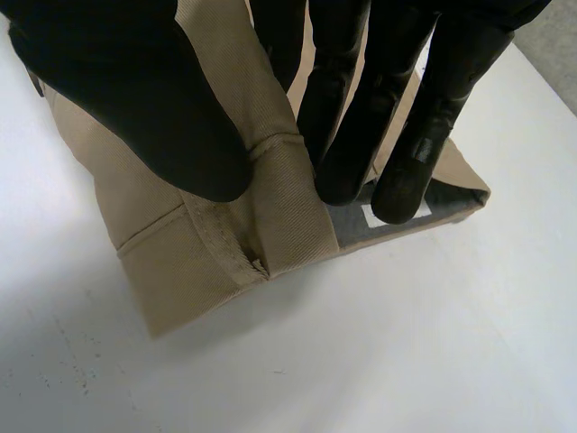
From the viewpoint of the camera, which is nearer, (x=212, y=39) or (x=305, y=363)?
(x=212, y=39)

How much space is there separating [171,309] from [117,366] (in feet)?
0.098

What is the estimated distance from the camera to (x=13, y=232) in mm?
142

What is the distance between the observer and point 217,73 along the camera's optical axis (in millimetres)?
112

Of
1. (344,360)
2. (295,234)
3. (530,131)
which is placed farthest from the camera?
(530,131)

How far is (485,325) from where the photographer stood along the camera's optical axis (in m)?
0.254

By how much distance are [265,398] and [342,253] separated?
0.307ft

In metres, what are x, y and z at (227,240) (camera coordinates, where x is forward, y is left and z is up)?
(0.117, 0.019, -0.009)

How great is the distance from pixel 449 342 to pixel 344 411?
0.096 metres

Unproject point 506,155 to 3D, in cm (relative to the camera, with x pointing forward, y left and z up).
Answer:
(39.7, -24.9, 6.5)

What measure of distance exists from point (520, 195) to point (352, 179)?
1.107 ft

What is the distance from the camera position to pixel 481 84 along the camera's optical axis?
46.3 cm

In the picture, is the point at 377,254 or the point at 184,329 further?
the point at 377,254

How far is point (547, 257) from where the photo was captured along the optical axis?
1.113 ft

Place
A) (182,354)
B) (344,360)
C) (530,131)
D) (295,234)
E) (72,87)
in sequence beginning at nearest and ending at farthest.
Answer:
(72,87) → (295,234) → (182,354) → (344,360) → (530,131)

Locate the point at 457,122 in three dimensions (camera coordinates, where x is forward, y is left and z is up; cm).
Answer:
(37.8, -18.4, 9.8)

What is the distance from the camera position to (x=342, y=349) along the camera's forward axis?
7.45 inches

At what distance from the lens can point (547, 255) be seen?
1.119 feet

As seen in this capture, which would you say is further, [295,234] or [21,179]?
[21,179]

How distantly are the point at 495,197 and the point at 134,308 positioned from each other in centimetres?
33.6

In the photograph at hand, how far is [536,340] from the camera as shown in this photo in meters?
0.274

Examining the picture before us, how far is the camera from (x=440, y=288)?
0.249m

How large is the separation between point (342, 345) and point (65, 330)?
0.427 feet
